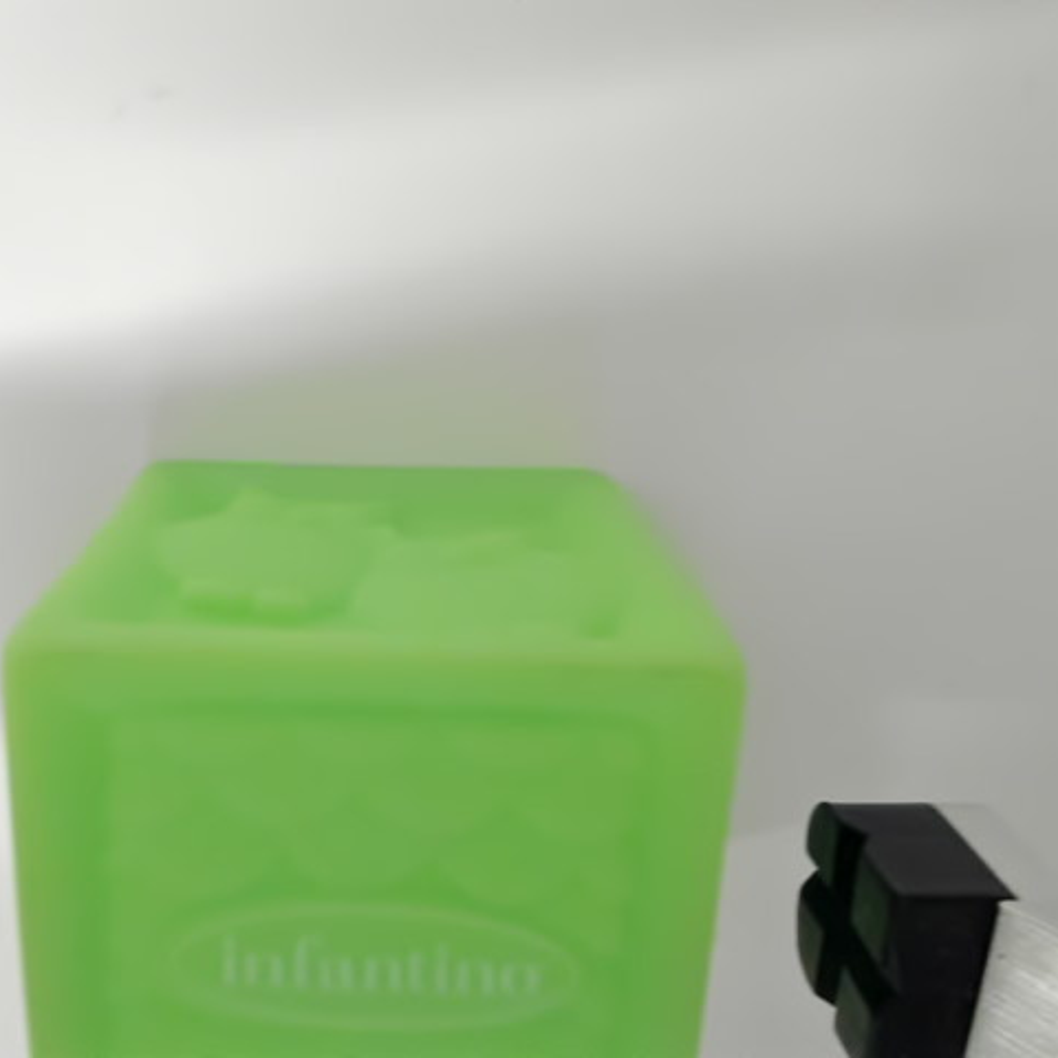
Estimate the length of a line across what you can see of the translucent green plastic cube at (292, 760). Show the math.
Physical size ≈ 5.3 cm
Opposite edges: (12, 760), (732, 760)
Size in the image = 732 − 12 = 720 px
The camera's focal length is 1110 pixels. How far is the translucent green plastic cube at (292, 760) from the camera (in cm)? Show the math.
Depth = focal length × physical size ÷ size in the image = 1110 × 5.3 ÷ 720 = 8.2 cm
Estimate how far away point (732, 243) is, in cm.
12.3
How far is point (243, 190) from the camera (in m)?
0.121
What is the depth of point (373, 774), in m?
0.083
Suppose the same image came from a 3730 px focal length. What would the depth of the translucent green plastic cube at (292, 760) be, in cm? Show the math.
Depth = focal length × physical size ÷ size in the image = 3730 × 5.3 ÷ 720 = 27.5 cm
